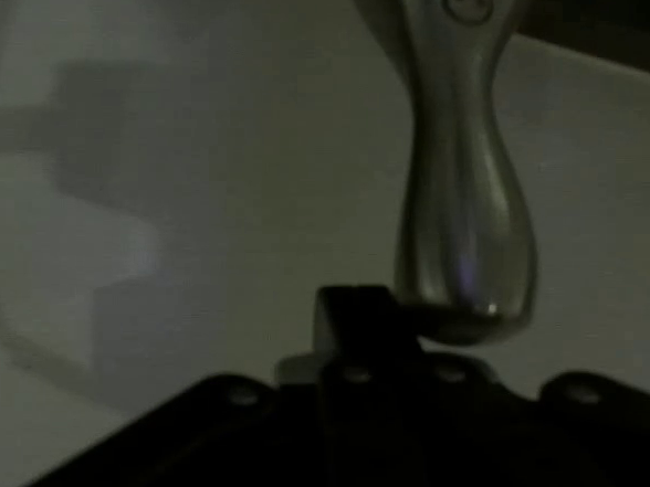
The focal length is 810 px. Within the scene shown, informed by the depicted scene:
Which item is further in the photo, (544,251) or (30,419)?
(544,251)

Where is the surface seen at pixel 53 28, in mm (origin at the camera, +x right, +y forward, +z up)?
(-96, 280, 77)

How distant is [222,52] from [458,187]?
16.1 centimetres

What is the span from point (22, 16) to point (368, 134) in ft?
0.434

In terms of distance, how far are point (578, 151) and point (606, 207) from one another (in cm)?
2.4

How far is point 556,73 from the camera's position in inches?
12.90

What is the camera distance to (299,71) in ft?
0.990

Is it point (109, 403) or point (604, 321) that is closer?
point (109, 403)

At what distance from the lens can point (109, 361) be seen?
0.927 feet

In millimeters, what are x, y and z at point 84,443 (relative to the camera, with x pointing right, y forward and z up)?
(-86, 279, -72)

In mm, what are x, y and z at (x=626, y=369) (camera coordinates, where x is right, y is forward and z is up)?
(116, 334, -49)

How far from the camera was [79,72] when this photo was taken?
28.2 cm

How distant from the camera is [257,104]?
0.978 feet

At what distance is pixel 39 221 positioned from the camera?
0.278 m

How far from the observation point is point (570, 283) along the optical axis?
0.329 meters

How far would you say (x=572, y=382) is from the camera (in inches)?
5.14

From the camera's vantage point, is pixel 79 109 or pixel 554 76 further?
pixel 554 76

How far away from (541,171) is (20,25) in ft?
0.661

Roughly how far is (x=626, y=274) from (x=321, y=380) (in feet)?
0.782

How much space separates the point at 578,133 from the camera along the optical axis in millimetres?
330

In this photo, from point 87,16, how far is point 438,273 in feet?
0.620
